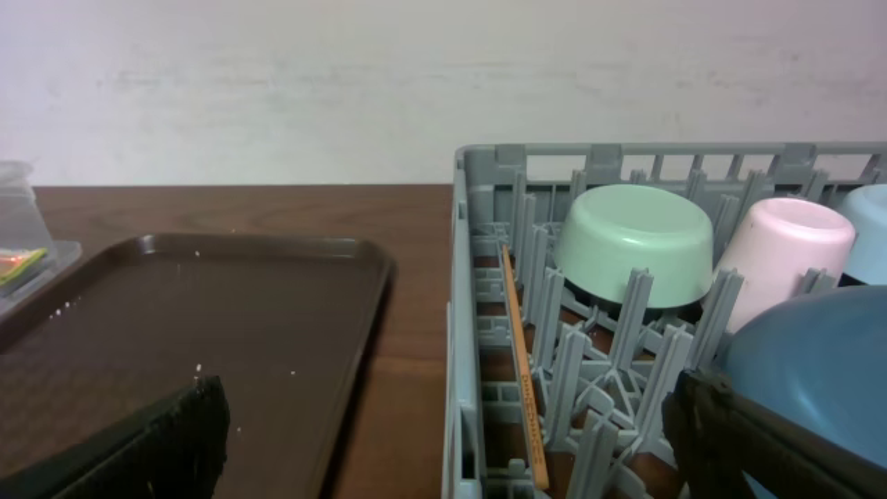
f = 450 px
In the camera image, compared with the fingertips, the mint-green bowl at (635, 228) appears higher.
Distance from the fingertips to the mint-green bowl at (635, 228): 25.3 cm.
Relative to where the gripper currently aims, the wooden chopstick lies 5.3 cm right and 12.9 cm down.
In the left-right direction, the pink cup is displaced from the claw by 21.6 cm right.
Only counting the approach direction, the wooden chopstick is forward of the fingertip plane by 12.5 cm.
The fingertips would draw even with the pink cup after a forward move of 18.1 cm.
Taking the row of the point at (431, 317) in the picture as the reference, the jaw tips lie below it.
